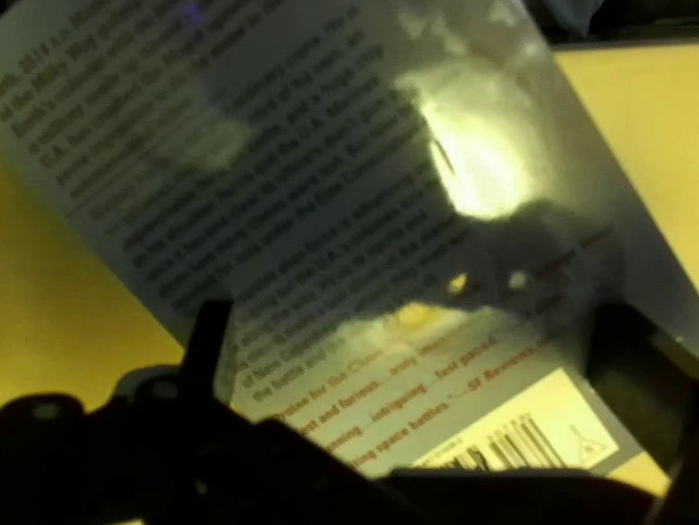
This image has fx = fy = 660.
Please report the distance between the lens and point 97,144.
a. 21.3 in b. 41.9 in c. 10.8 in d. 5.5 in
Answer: d
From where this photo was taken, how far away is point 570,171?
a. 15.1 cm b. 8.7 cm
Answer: a
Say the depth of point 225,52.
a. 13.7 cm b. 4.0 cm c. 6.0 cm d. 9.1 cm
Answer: a
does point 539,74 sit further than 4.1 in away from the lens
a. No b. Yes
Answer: b
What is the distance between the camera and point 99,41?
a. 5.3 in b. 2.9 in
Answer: a
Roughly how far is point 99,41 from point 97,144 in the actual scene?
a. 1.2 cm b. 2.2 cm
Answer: b
